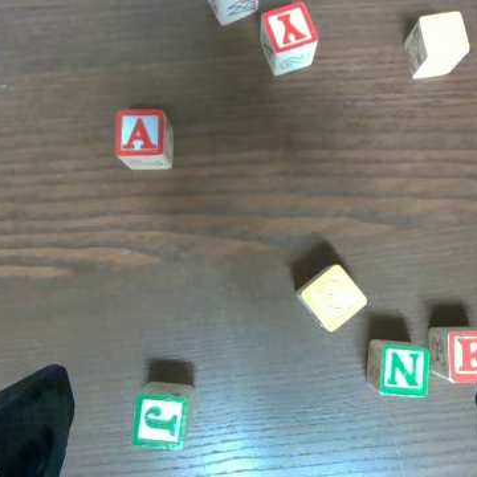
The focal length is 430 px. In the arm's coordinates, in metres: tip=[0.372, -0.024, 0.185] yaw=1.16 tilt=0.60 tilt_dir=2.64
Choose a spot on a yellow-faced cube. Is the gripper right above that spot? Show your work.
Yellow-faced cube: pixel (331, 297)
Spot straight below the gripper: (252, 331)
Gap right in the picture ≈ 0.047 m
Gap up in the picture ≈ 0.023 m
Picture right, in the arm's axes = (cos(yaw), sin(yaw)) = (cos(1.16), sin(1.16)) = (0.399, 0.917)
Picture up, in the arm's axes = (-sin(yaw), cos(yaw)) = (-0.917, 0.399)
Move = gap right × picture right + gap up × picture up = 0.047 × (0.399, 0.917) + 0.023 × (-0.917, 0.399) = (-0.002, 0.052) m
New position = tip + move = (0.372, -0.024) + (-0.002, 0.052) = (0.370, 0.028) m
Distance to move = √((-0.002)² + 0.052²) = 0.052 m
Lined up (within 0.02 m)? 0.052 ≥ 0.02, so no
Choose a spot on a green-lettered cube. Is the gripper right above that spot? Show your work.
Green-lettered cube: pixel (160, 419)
Spot straight below the gripper: (252, 331)
Gap right in the picture ≈ -0.053 m
Gap up in the picture ≈ -0.048 m
Picture right, in the arm's axes = (cos(yaw), sin(yaw)) = (cos(1.16), sin(1.16)) = (0.399, 0.917)
Picture up, in the arm's axes = (-sin(yaw), cos(yaw)) = (-0.917, 0.399)
Move = gap right × picture right + gap up × picture up = -0.053 × (0.399, 0.917) + (-0.048) × (-0.917, 0.399) = (0.023, -0.068) m
New position = tip + move = (0.372, -0.024) + (0.023, -0.068) = (0.395, -0.092) m
Distance to move = √(0.023² + (-0.068)²) = 0.072 m
Lined up (within 0.02 m)? 0.072 ≥ 0.02, so no
